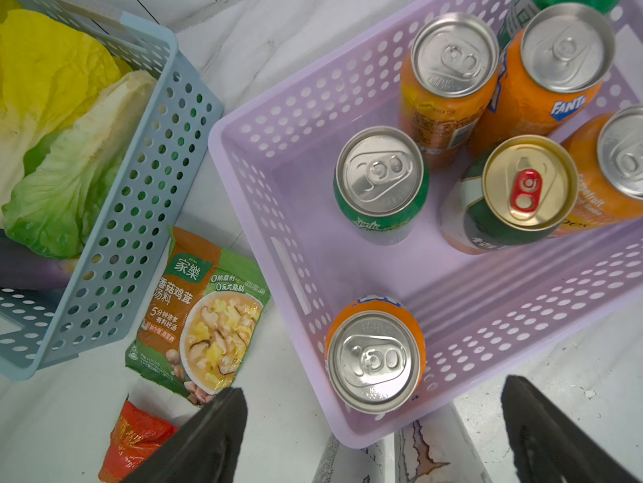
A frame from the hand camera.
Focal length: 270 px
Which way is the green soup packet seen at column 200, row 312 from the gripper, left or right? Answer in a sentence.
Measured against the claw, the green soup packet seen at column 200, row 312 lies left.
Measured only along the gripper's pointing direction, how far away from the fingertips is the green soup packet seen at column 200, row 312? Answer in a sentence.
For the fingertips to be even with the green soup packet seen at column 200, row 312, the arm must advance 15.6 centimeters.
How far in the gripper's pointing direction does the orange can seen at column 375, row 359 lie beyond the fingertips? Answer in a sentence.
Moving straight along its axis, the tool tip reaches the level of the orange can seen at column 375, row 359 after 5.0 centimeters.
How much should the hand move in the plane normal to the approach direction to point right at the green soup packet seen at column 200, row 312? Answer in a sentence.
To center the green soup packet seen at column 200, row 312 on the tool axis, the gripper moves 16.3 centimeters left and 9.9 centimeters down.
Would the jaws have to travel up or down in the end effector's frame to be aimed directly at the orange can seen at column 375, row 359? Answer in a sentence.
For pointing at the orange can seen at column 375, row 359, the required vertical shift in the gripper's own frame is down.
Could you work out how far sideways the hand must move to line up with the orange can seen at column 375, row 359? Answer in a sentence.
Compared with the fingertips, the orange can seen at column 375, row 359 sits off to the side by 1.0 centimeters right.
